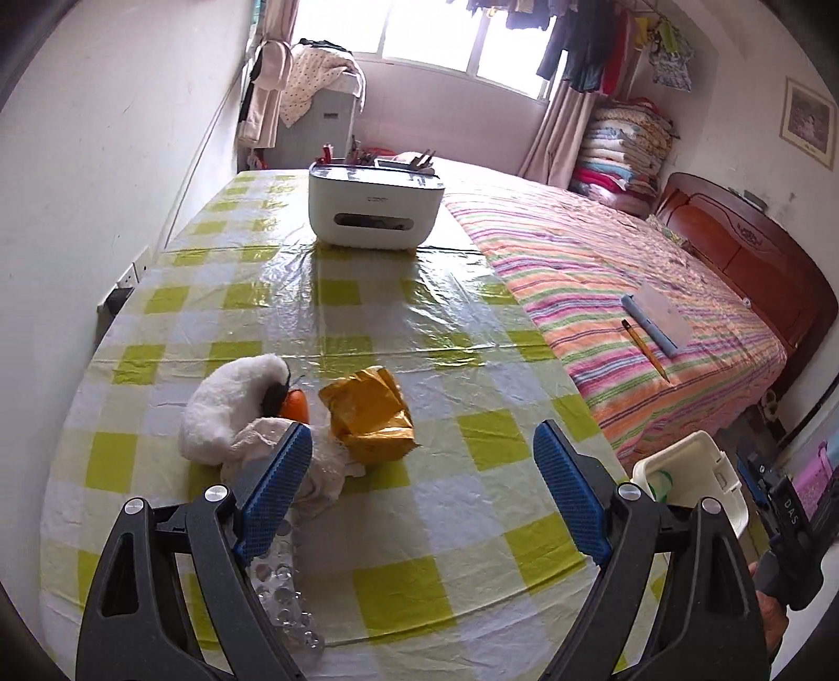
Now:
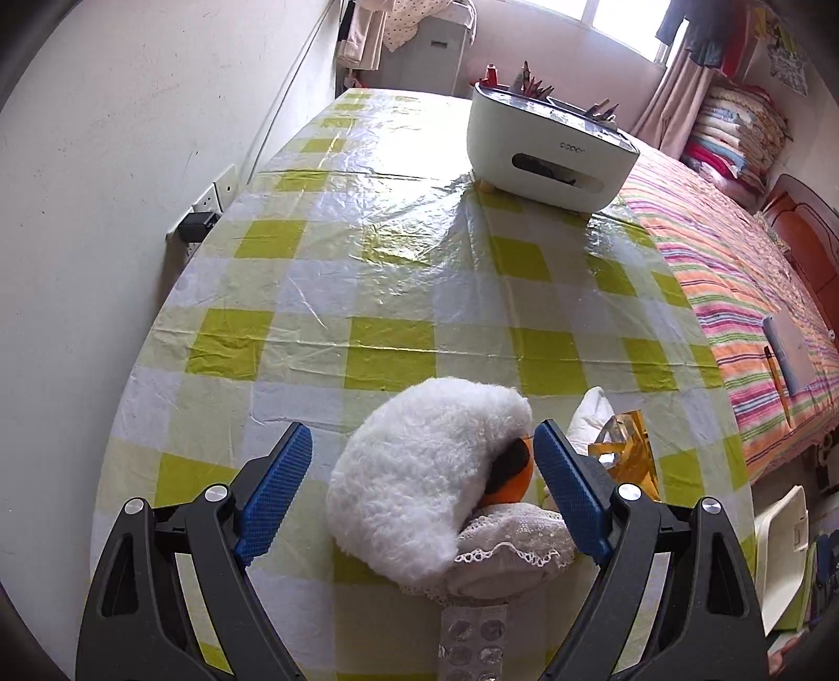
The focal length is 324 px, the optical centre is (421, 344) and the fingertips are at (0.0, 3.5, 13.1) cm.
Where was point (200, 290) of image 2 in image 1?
[121, 335]
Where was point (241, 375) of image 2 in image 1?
[145, 382]
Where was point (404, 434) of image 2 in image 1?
[211, 381]
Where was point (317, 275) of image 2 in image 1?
[194, 320]
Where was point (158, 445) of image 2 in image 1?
[93, 427]
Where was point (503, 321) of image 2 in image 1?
[312, 335]
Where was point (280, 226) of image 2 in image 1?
[173, 291]
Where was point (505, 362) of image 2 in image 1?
[310, 360]
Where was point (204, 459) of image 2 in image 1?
[121, 431]
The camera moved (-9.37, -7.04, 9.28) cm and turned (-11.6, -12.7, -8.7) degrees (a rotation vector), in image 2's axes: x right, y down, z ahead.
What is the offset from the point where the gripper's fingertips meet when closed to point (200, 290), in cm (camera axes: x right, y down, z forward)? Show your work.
Match in image 1: (121, 335)
Lens distortion: too large to triangulate
Depth by eye: about 21.3 cm
Right of the camera: about -17.7 cm
Down from the camera: about -4.3 cm
From the fingertips = (right, down, depth) - fingertips = (-17.7, -4.3, 21.3) - (0.0, 3.5, 13.1) = (-17.7, -7.8, 8.2) cm
Between the fingers? no
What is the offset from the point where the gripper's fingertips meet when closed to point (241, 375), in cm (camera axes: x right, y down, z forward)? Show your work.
Match in image 1: (145, 382)
Lens distortion: significant, but it mostly cancels in the depth
With the camera's turn undone = (145, 382) rotated by (11.6, 12.7, 8.7) degrees = (251, 284)
Disparity in y = 284 - 375 = -91 px
Pixels from centre = 284 - 344 = -60 px
Depth = (focal length * move down - pixels from centre * move ahead) / disparity = (324 * (-7.04) - (-60) * 9.28) / (-91) = (-2280.96 - (-556.8)) / (-91) = -1724.16 / (-91) = 18.9 cm
Right of the camera: about -11.8 cm
Down from the camera: about 2.1 cm
From the fingertips = (right, down, depth) - fingertips = (-11.8, 2.1, 18.9) - (0.0, 3.5, 13.1) = (-11.8, -1.4, 5.8) cm
Between the fingers? no
